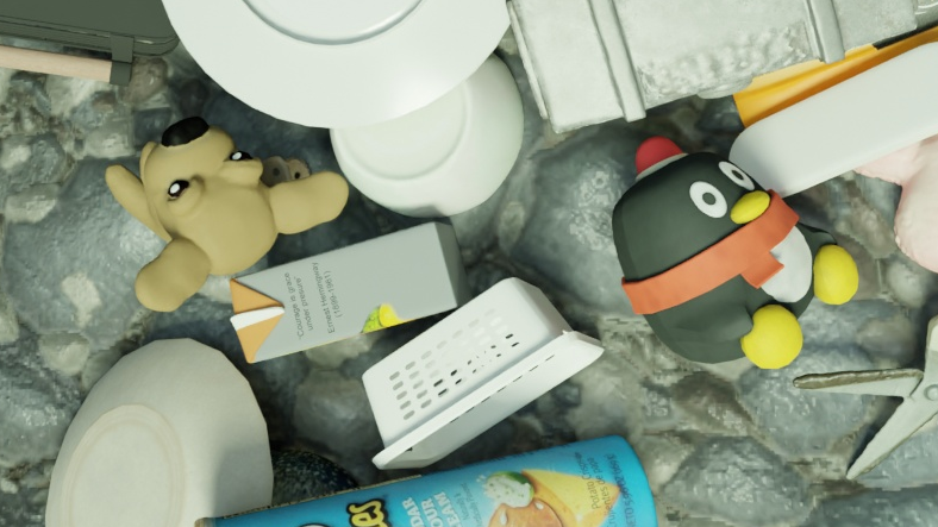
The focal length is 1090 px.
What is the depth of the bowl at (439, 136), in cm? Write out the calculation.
Edges: (345, 177), (521, 96)
Real span ≈ 11.2 cm
Apparent span = √((521 - 345)² + (177 - 96)²) = 194 px
Distance = focal length × real span / apparent span = 1090 × 11.2 / 194 = 62.9 cm
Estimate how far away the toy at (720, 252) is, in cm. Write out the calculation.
Edges: (643, 141), (840, 305)
Real span ≈ 13.2 cm
Apparent span = √((840 - 643)² + (305 - 141)²) = 256 px
Distance = focal length × real span / apparent span = 1090 × 13.2 / 256 = 56.2 cm
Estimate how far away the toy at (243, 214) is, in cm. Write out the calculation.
Edges: (134, 293), (342, 176)
Real span ≈ 13.7 cm
Apparent span = √((342 - 134)² + (293 - 176)²) = 239 px
Distance = focal length × real span / apparent span = 1090 × 13.7 / 239 = 62.5 cm
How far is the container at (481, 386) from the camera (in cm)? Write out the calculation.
Edges: (376, 466), (584, 334)
Real span ≈ 13.6 cm
Apparent span = √((584 - 376)² + (466 - 334)²) = 246 px
Distance = focal length × real span / apparent span = 1090 × 13.6 / 246 = 60.3 cm
